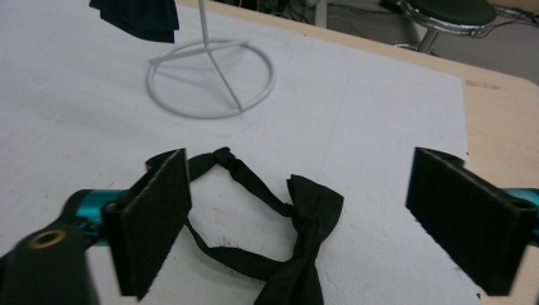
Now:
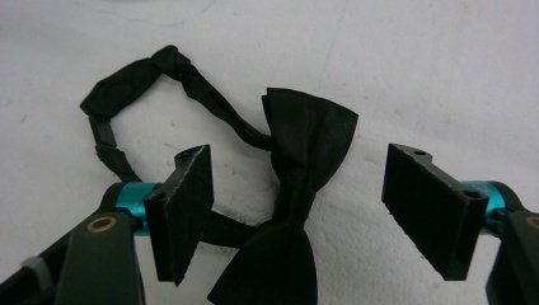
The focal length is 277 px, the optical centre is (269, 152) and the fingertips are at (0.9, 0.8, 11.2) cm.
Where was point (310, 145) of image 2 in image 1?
[316, 210]
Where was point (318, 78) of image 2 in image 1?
[317, 174]
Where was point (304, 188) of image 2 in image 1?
[315, 236]
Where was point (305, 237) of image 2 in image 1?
[316, 271]
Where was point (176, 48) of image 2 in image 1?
[229, 149]
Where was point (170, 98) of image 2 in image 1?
[220, 180]
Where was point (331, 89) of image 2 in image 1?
[325, 181]
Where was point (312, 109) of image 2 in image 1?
[316, 190]
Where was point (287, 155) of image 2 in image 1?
[303, 215]
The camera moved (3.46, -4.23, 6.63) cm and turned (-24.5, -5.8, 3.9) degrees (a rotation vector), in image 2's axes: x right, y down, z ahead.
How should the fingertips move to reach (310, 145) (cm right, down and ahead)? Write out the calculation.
Same point in image 1: (316, 210)
Lens distortion: small
With the camera's turn undone = (316, 210) rotated by (24.5, 5.8, -3.9) degrees = (346, 85)
Shift in y = 85 - 145 = -60 px
Pixels from centre = 85 - 152 = -67 px
Depth = (focal length × move down - pixels from centre × move ahead) / shift = (277 × (-4.23) - (-67) × 6.63) / (-60) = (-1171.71 - (-444.21)) / (-60) = -727.5 / (-60) = 12.1 cm
Right of the camera = (x - centre x) × depth / focal length = (310 - 269) × 12.1 / 277 = 1.8 cm
Down from the camera = (y - centre y) × depth / focal length = (145 - 152) × 12.1 / 277 = -0.3 cm
From the fingertips = (right, down, depth) - fingertips = (1.8, -0.3, 12.1) - (0.9, 0.8, 11.2) = (0.9, -1.1, 0.9) cm
Would closing now pinch that exact spot? maybe
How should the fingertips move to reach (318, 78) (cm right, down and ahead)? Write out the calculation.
Same point in image 1: (317, 174)
Lens distortion: small
With the camera's turn undone = (317, 174) rotated by (24.5, 5.8, -3.9) degrees = (348, 46)
Shift in y = 46 - 78 = -32 px
Pixels from centre = 46 - 152 = -106 px
Depth = (focal length × move down - pixels from centre × move ahead) / shift = (277 × (-4.23) - (-106) × 6.63) / (-32) = (-1171.71 - (-702.78)) / (-32) = -468.93 / (-32) = 14.7 cm
Right of the camera = (x - centre x) × depth / focal length = (318 - 269) × 14.7 / 277 = 2.6 cm
Down from the camera = (y - centre y) × depth / focal length = (78 - 152) × 14.7 / 277 = -3.9 cm
From the fingertips = (right, down, depth) - fingertips = (2.6, -3.9, 14.7) - (0.9, 0.8, 11.2) = (1.7, -4.7, 3.5) cm
Would closing now pinch that exact spot? no
